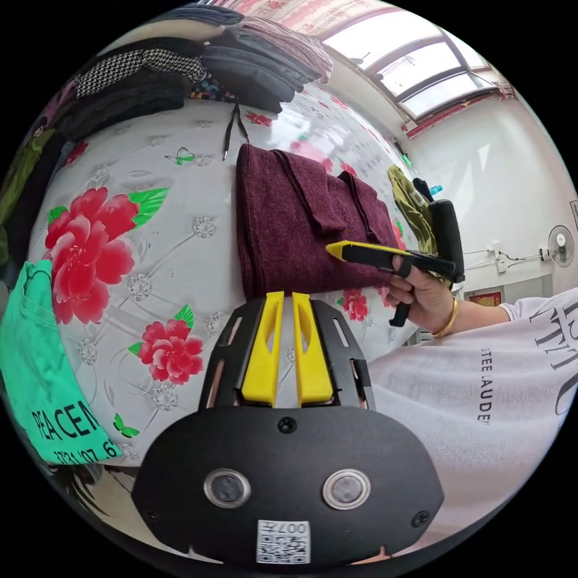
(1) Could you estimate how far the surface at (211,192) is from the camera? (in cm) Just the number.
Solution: 21.7
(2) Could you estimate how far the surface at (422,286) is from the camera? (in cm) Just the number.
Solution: 19.0
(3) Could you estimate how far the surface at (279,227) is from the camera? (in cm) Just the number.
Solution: 23.6
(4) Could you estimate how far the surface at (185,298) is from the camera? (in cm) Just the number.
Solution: 18.3
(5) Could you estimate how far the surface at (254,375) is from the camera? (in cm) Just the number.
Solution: 6.8
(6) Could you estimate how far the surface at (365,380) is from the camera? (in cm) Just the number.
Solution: 6.6
